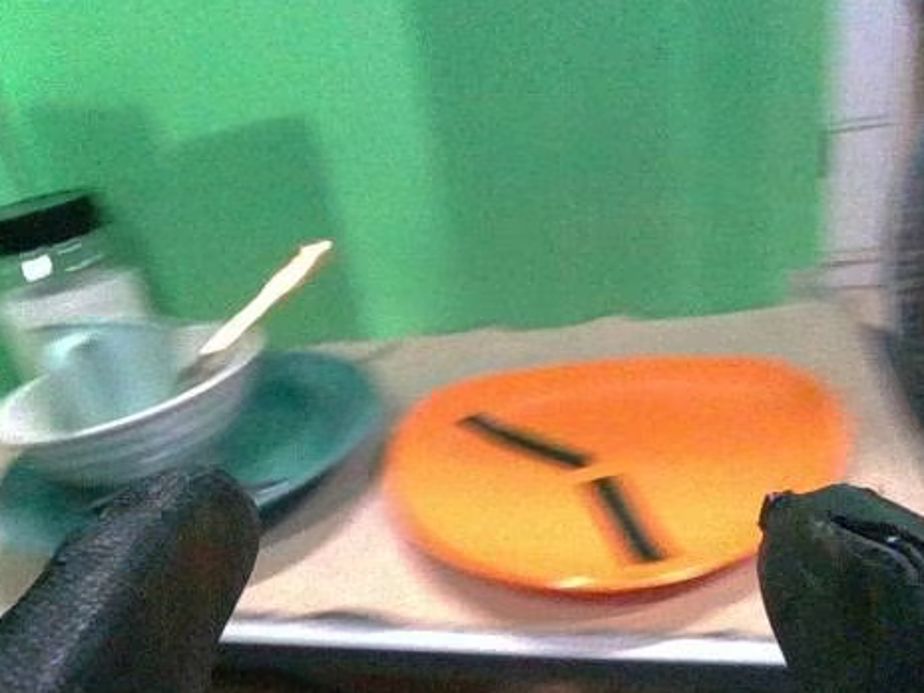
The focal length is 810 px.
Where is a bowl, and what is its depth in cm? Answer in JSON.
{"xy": [168, 435], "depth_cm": 41.4}
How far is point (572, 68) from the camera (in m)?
0.497
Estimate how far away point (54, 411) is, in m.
0.401
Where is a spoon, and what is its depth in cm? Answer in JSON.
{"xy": [309, 255], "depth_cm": 49.3}
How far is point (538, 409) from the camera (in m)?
0.464
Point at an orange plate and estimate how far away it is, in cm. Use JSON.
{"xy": [674, 445], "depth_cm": 40.6}
